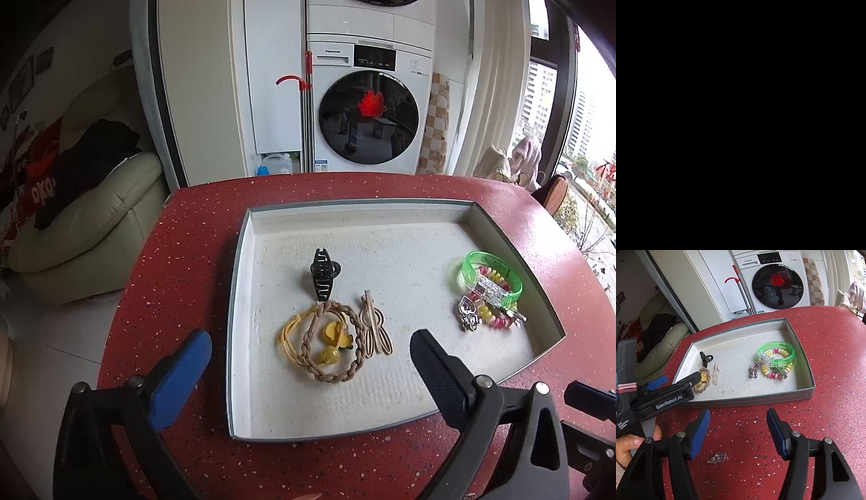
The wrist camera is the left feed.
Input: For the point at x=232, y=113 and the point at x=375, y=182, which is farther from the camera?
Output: the point at x=232, y=113
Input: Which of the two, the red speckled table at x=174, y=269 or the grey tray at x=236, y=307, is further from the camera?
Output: the red speckled table
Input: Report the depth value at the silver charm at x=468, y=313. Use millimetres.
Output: approximately 177 mm
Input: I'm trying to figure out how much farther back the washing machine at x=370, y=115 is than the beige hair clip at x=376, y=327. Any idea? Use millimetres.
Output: approximately 769 mm
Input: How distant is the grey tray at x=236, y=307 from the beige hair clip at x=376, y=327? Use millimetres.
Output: approximately 109 mm
